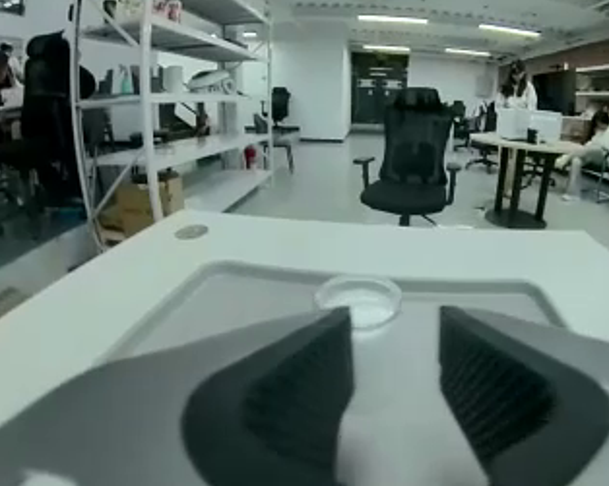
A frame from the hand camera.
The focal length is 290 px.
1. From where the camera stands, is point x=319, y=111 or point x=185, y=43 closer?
Point x=185, y=43.
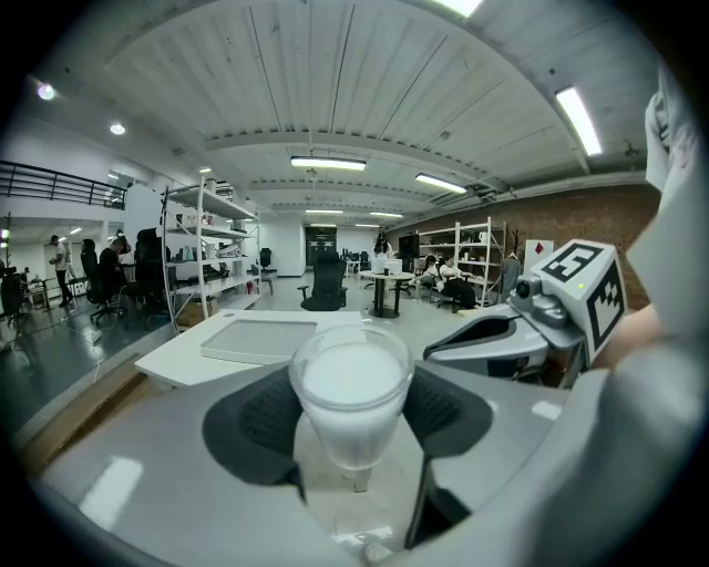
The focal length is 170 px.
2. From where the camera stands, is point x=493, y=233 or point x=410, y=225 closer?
Point x=493, y=233.
